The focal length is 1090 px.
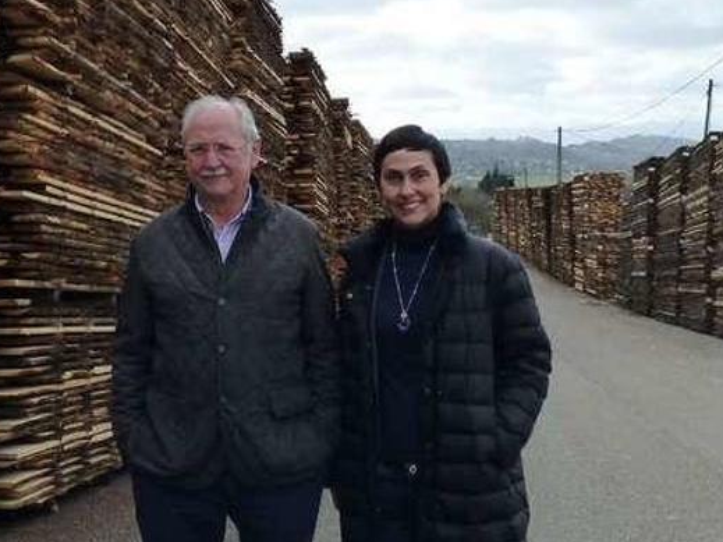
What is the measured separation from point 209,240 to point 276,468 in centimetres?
66

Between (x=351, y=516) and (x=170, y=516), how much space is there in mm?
508

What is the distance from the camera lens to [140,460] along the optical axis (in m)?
2.93

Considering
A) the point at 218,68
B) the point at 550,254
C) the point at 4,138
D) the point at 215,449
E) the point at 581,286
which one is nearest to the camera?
the point at 215,449

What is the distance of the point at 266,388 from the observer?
9.54 ft

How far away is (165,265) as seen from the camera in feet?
9.84

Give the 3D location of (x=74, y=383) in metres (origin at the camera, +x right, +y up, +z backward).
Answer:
(-1.70, -0.67, -6.37)

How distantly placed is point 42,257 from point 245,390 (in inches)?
131

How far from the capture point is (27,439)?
5877 mm

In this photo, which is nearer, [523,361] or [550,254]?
[523,361]

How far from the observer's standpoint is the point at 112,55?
264 inches

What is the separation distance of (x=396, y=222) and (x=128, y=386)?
882mm

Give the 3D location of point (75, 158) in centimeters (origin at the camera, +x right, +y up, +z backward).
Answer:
(-164, 65, -619)

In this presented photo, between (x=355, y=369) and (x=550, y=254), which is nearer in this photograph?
(x=355, y=369)

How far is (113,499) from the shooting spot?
6.68 m

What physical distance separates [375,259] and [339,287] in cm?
17

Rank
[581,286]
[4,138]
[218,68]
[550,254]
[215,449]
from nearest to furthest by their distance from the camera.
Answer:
[215,449] < [4,138] < [218,68] < [581,286] < [550,254]

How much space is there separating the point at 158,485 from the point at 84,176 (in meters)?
3.70

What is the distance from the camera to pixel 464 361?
294cm

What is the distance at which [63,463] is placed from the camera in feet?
20.4

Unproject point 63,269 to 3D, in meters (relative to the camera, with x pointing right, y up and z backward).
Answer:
(-1.71, 0.01, -6.17)

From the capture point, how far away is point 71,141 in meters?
6.13

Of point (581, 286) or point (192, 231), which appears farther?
point (581, 286)
